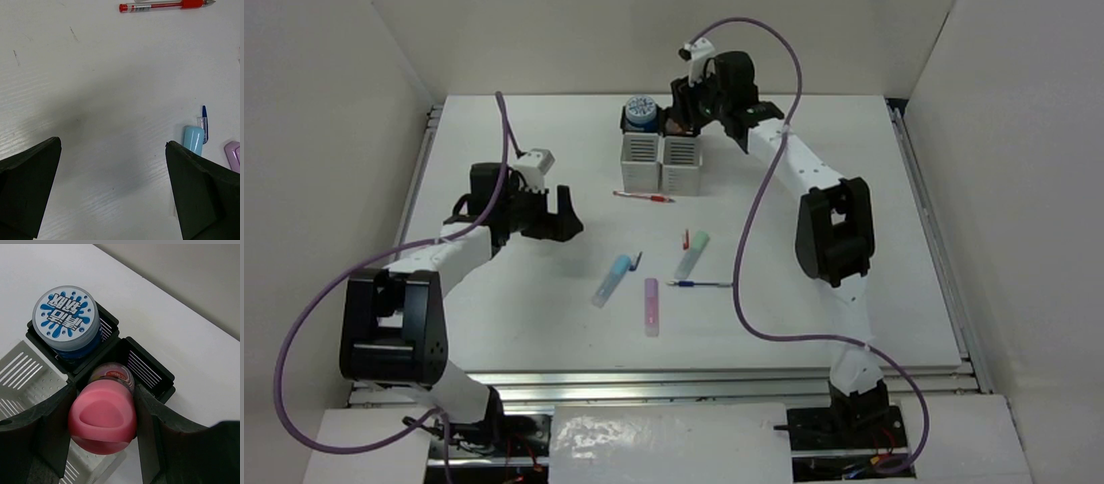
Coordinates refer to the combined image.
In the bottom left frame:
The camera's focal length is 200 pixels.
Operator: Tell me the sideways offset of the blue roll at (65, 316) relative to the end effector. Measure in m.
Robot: left by 0.039
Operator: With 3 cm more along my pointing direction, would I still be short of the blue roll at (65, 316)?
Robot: Yes
